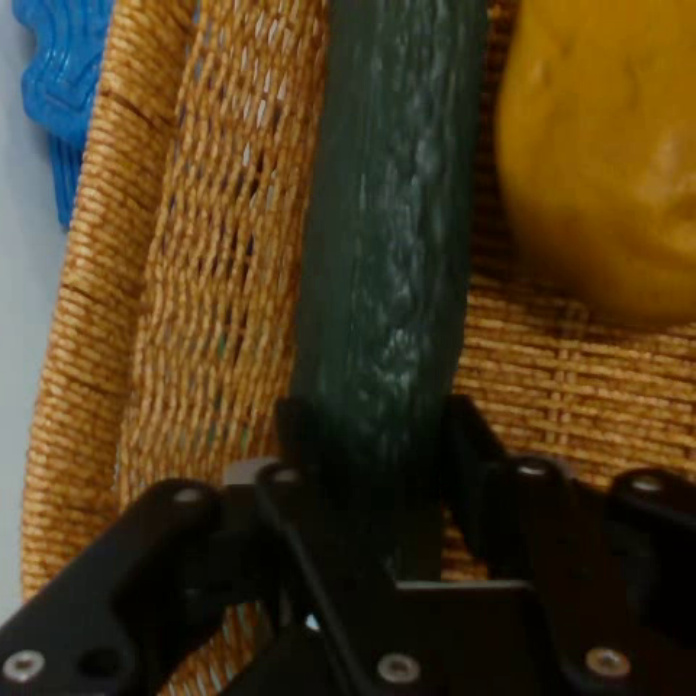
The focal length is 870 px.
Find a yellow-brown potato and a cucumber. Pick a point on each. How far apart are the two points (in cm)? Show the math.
Yellow-brown potato: pixel (598, 100), depth ≈ 17.3 cm
Cucumber: pixel (382, 308), depth ≈ 17.8 cm
Offset across the image ≈ 5.8 cm
Depth offset = 17.8 - 17.3 = 0.5 cm
Straight-line distance = sqrt(offset across the image^2 + depth offset^2) = sqrt(5.8^2 + 0.5^2) = 5.8 cm
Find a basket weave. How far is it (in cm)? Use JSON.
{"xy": [168, 361], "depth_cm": 22.3}
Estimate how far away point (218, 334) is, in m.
0.23
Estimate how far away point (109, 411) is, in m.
0.21
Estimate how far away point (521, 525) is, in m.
0.13
